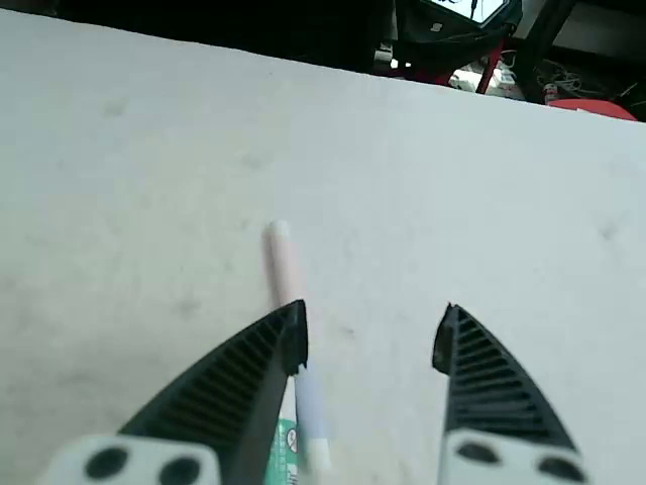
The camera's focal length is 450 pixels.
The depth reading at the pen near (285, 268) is 25 centimetres.
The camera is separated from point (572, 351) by 26 centimetres.
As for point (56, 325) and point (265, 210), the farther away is point (265, 210).
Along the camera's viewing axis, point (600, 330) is 27 centimetres out.
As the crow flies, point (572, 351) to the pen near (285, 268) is 17 centimetres.
